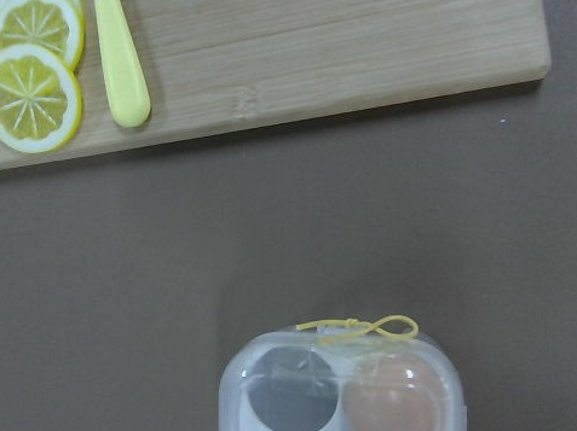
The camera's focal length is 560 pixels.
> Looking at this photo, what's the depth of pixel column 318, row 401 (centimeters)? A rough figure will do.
~26 cm
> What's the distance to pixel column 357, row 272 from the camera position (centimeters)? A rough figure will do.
~28 cm
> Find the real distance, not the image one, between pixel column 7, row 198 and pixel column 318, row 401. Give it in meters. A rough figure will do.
~0.22 m
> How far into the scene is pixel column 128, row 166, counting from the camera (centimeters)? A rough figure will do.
~32 cm
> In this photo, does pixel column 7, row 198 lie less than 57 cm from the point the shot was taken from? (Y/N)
Y
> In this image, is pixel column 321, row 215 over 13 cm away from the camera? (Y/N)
Y
